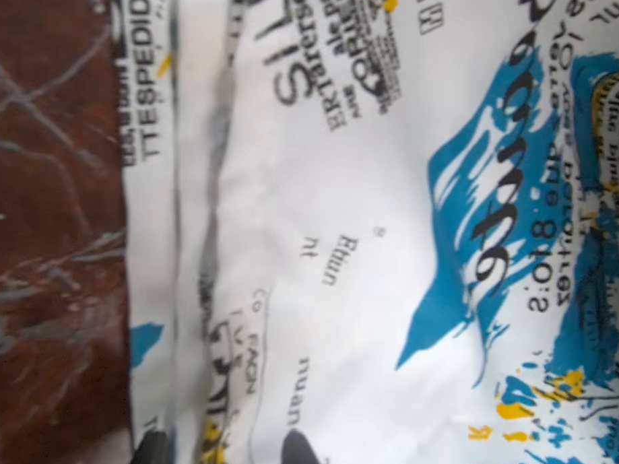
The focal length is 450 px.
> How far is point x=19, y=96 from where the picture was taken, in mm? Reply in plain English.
The estimated depth of point x=19, y=96 from the camera is 77 millimeters.
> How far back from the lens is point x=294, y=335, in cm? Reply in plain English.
Point x=294, y=335 is at a depth of 12.0 centimeters.
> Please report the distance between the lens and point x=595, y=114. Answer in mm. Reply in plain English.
In camera coordinates, point x=595, y=114 has a depth of 160 millimeters.
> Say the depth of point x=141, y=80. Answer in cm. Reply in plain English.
From the viewpoint of this photo, point x=141, y=80 is 9.0 centimeters away.
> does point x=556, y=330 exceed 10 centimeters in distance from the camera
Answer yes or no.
Yes.
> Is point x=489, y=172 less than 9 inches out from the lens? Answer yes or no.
Yes.
